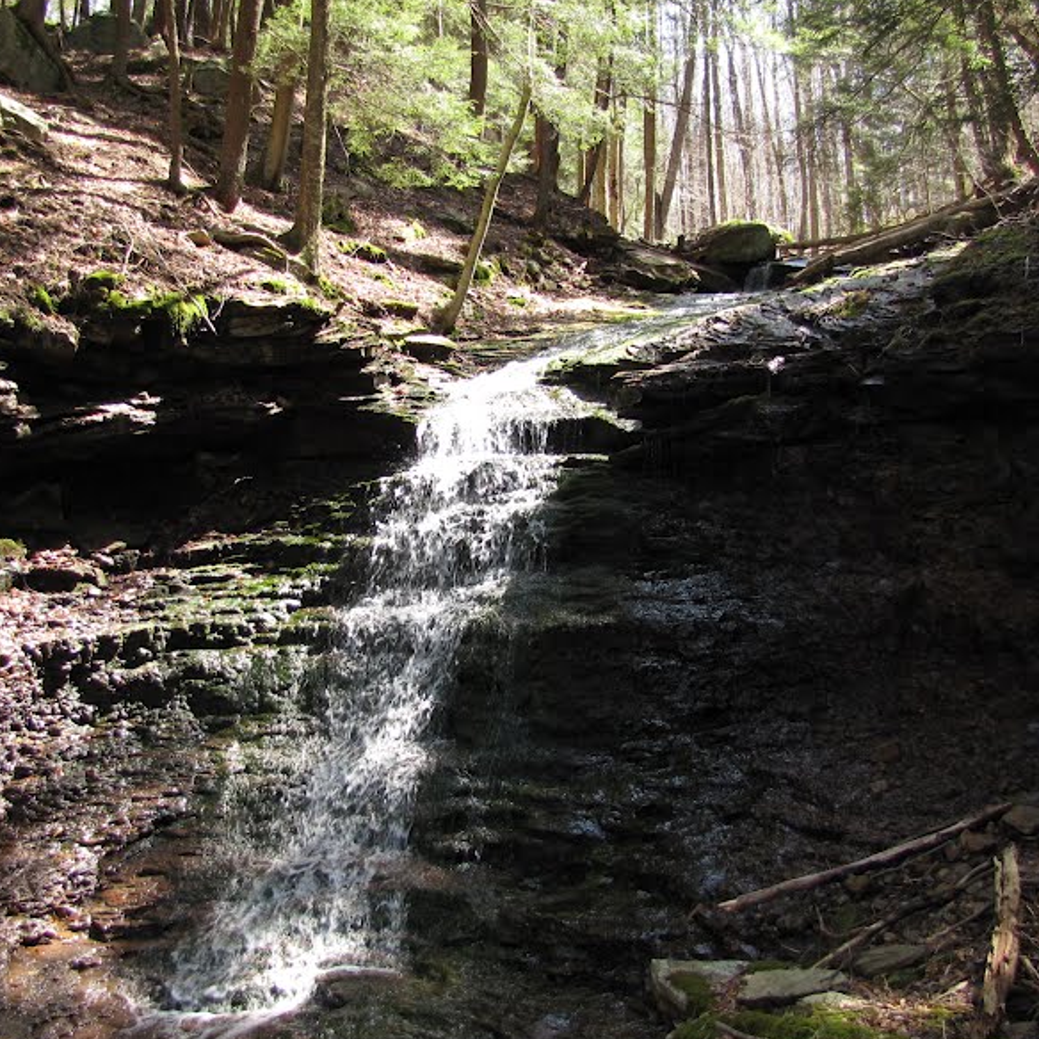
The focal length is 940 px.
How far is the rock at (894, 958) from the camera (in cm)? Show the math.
Edge pixels: (852, 964), (937, 949)
Actual size ≈ 45.7 cm
Size in pixels = √((937 − 852)² + (964 − 949)²) = 86 px
Distance = focal length × actual size / size in pixels = 940 × 45.7 / 86 = 499.5 cm
